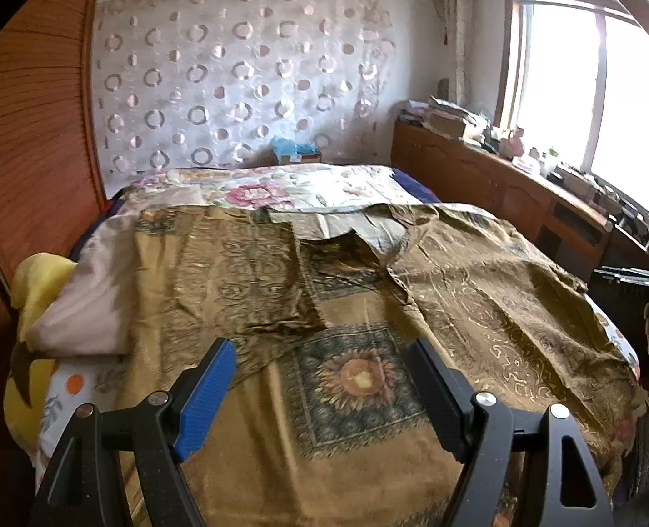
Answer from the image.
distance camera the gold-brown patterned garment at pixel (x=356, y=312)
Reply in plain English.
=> The gold-brown patterned garment at pixel (x=356, y=312) sits 24.1 cm from the camera.
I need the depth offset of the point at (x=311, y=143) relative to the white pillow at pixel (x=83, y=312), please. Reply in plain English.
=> The extra depth of the point at (x=311, y=143) over the white pillow at pixel (x=83, y=312) is 178.4 cm.
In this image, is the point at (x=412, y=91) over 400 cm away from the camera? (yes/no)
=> no
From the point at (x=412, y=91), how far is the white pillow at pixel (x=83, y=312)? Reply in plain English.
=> Measured in 3D, the distance from the point at (x=412, y=91) to the white pillow at pixel (x=83, y=312) is 245.2 cm.
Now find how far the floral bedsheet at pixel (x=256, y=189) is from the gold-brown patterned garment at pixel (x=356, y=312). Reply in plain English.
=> The 3D distance between the gold-brown patterned garment at pixel (x=356, y=312) and the floral bedsheet at pixel (x=256, y=189) comes to 100.6 cm.
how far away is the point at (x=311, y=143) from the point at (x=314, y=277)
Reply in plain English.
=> distance from the point at (x=314, y=277) to the point at (x=311, y=143) is roughly 190.5 cm
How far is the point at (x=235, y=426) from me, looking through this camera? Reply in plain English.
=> The z-distance from the camera to the point at (x=235, y=426) is 14.5 cm.
